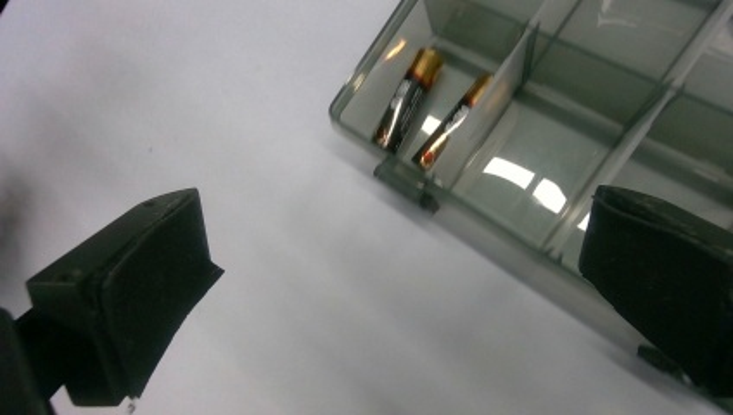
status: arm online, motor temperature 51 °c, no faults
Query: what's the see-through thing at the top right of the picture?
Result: it's a clear plastic box divided into compartments.
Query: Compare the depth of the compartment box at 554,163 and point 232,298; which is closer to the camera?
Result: The compartment box at 554,163.
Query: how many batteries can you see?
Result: two
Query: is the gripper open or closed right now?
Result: it's open
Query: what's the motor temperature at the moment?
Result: 51 °c
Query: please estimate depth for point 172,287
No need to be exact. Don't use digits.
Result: Seven centimetres.
